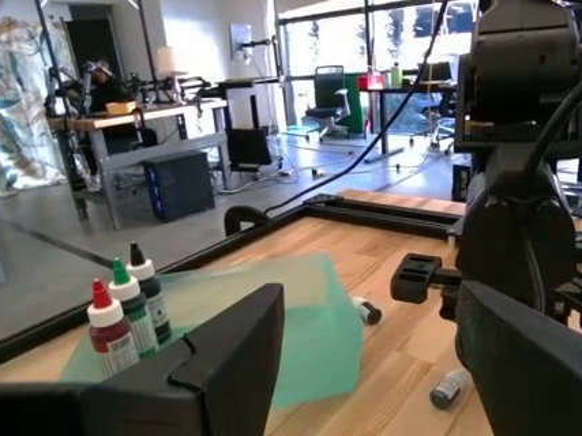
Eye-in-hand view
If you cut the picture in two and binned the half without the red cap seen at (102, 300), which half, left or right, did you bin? right
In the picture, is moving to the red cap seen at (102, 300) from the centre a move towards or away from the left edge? towards
